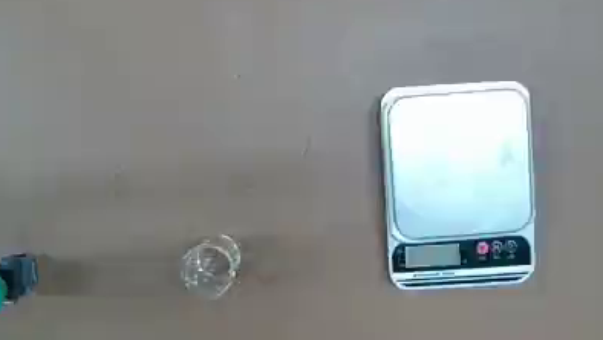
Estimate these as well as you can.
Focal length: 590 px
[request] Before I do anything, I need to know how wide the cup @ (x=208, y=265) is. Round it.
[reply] 6 centimeters
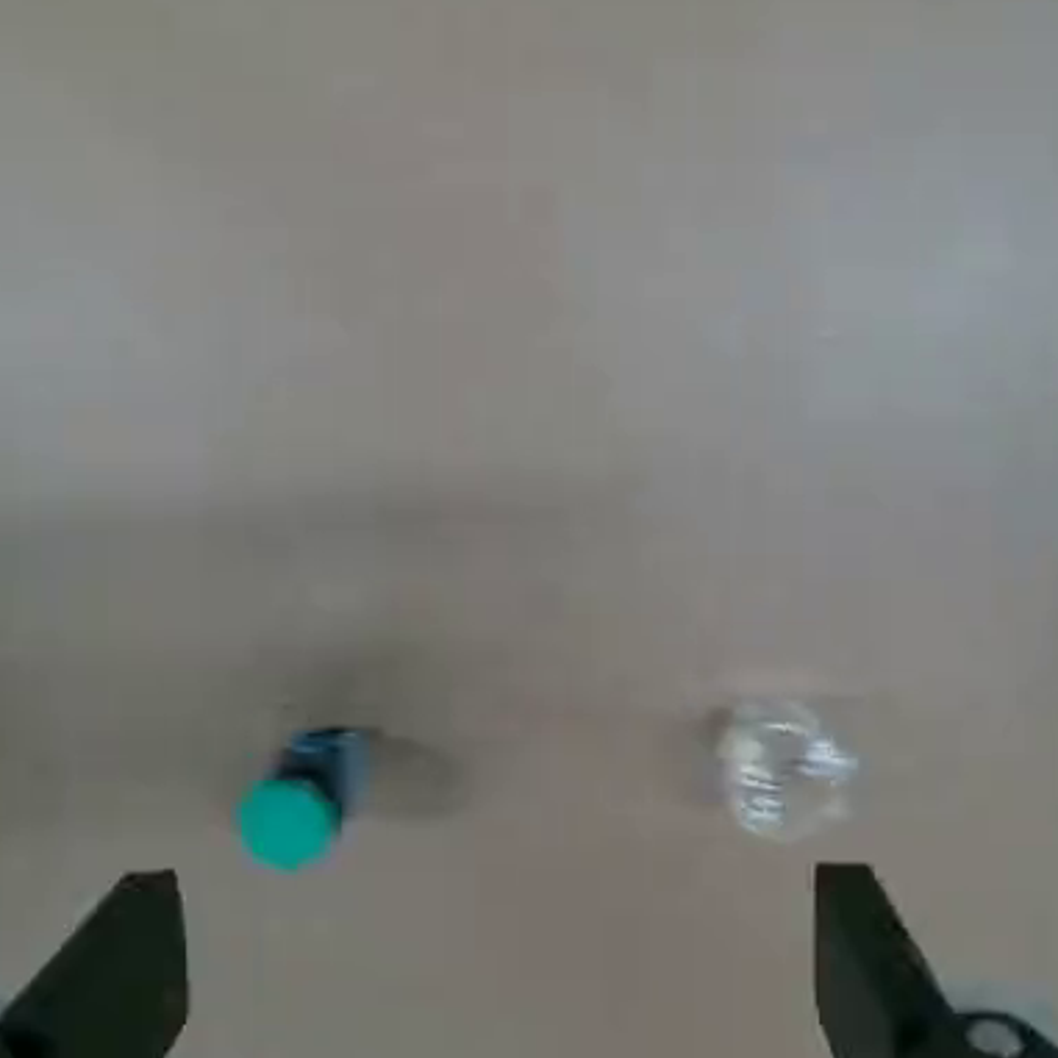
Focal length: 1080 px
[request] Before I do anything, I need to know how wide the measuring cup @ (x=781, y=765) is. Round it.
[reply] 6 centimeters
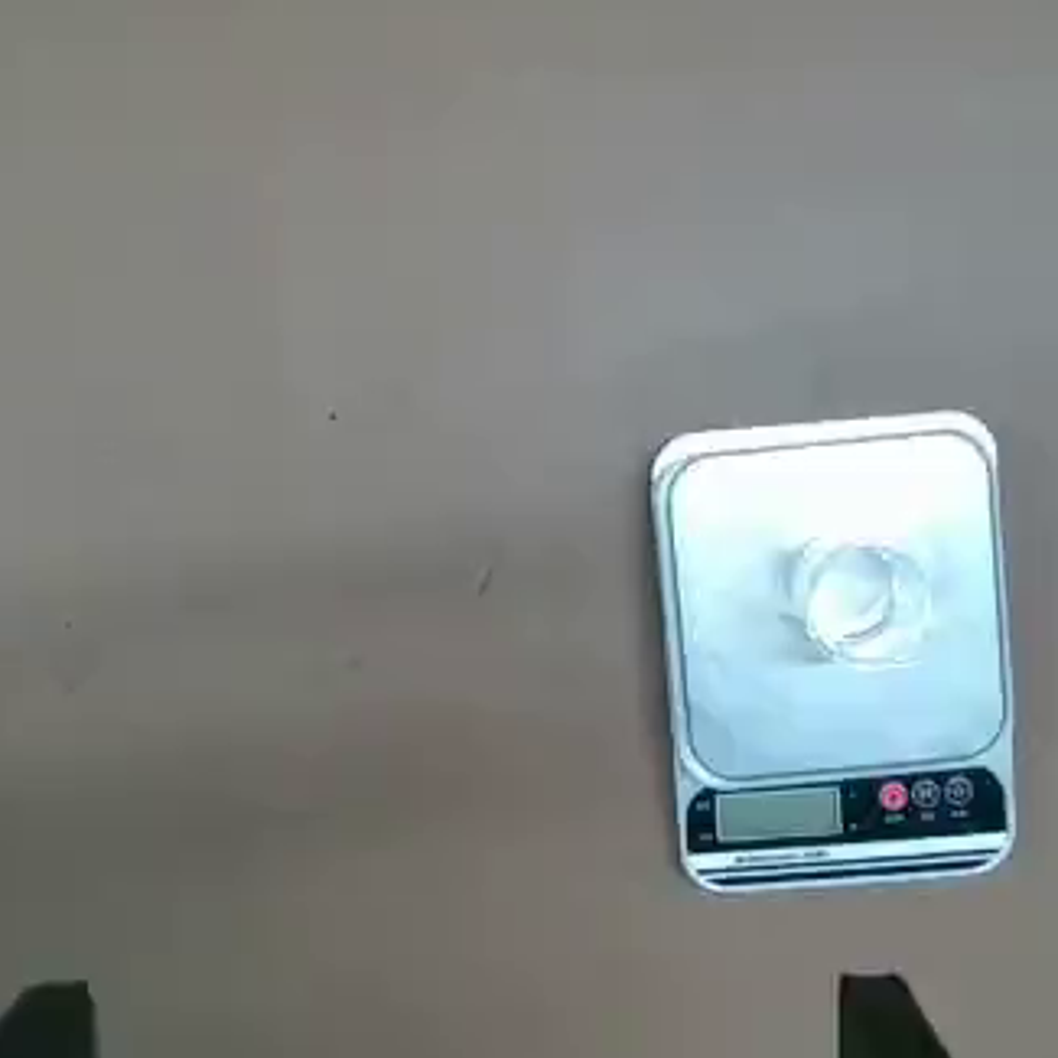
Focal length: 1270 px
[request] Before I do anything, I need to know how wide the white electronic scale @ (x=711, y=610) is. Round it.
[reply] 14 centimeters
